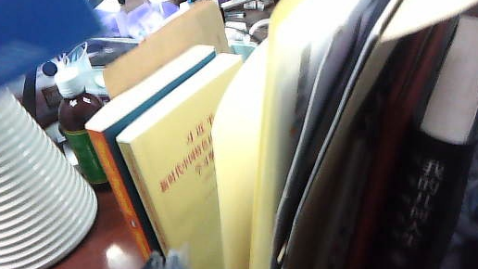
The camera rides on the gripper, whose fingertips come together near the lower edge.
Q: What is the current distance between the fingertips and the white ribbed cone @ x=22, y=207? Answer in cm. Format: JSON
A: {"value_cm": 42.6}
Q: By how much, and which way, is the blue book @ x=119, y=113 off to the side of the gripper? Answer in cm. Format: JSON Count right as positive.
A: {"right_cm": -5.4}
